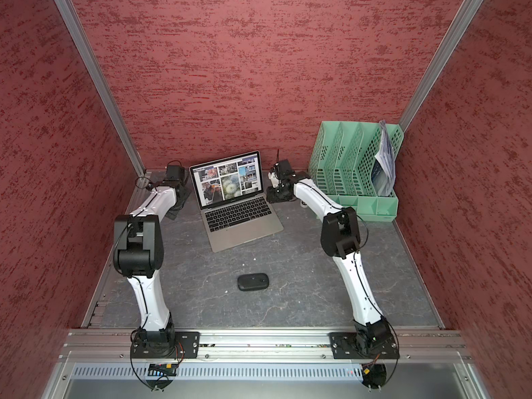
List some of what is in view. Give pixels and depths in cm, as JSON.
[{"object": "black wireless mouse", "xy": [249, 281], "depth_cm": 86.8}, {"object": "aluminium front rail", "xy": [242, 346], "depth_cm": 77.1}, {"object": "papers in organizer", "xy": [383, 172], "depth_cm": 96.2}]
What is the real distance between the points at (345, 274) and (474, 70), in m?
0.718
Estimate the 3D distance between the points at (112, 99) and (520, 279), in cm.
138.2
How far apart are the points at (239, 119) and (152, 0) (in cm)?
47.5
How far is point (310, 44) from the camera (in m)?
0.815
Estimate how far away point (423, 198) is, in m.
0.939
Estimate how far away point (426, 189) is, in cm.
91.5
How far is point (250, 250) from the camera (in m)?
0.962
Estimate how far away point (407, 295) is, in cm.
85.7
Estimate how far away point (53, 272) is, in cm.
70.8
